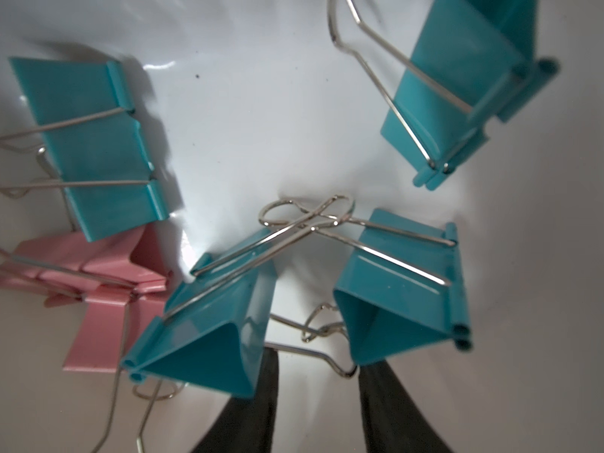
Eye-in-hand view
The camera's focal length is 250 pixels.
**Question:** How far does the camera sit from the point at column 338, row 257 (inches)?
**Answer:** 4.5

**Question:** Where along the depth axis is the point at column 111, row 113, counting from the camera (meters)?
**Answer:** 0.086

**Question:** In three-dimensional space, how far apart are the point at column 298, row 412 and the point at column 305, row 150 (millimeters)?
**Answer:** 109

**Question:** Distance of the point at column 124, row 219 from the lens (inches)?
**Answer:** 3.7

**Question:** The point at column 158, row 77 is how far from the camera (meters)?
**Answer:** 0.092

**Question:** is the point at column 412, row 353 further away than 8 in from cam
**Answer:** No.

